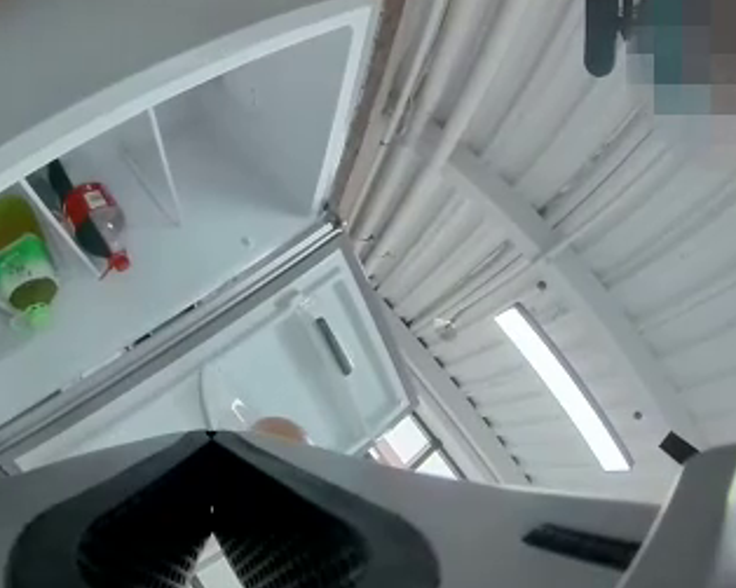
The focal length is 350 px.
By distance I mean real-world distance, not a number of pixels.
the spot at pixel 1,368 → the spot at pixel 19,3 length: 616 millimetres
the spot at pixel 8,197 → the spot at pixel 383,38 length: 1480 millimetres
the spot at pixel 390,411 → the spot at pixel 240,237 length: 501 millimetres
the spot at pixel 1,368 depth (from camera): 396 millimetres
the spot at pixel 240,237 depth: 637 millimetres
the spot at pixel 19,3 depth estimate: 205 millimetres
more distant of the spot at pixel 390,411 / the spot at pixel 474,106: The spot at pixel 474,106
